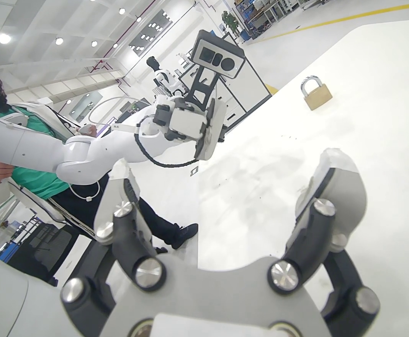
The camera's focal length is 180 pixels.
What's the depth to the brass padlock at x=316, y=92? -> 0.33 metres
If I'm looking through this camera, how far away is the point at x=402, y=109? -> 0.21 metres
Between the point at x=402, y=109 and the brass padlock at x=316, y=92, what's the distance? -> 0.15 metres
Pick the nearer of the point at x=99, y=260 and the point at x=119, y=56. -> the point at x=99, y=260
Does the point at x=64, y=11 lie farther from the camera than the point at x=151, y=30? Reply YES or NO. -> NO
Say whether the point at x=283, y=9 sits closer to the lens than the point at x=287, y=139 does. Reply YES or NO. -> NO
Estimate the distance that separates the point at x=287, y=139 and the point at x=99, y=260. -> 0.34 metres
